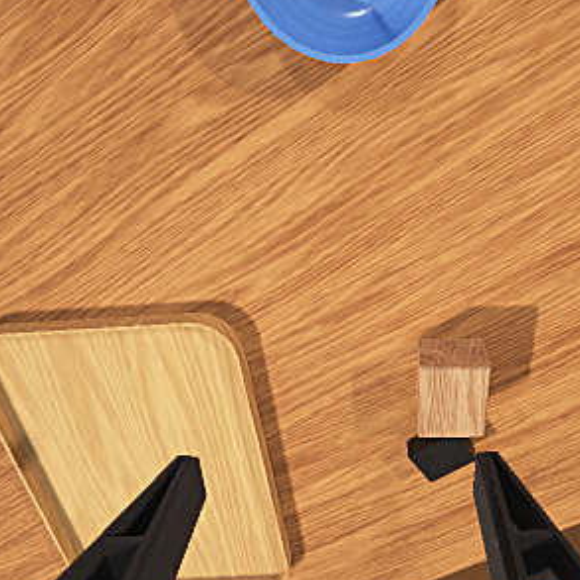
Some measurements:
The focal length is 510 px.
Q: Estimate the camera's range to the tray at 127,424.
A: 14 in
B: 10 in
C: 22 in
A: A
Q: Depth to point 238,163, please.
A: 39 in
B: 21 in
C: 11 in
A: C
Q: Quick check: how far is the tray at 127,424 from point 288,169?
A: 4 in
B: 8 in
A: B
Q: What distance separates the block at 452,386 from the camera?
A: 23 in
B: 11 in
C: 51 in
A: B
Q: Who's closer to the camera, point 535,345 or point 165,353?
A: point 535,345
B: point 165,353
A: A
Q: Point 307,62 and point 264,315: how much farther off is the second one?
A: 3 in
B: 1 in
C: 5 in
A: A
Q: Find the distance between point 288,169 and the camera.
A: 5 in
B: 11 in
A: B
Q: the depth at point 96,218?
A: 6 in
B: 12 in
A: B
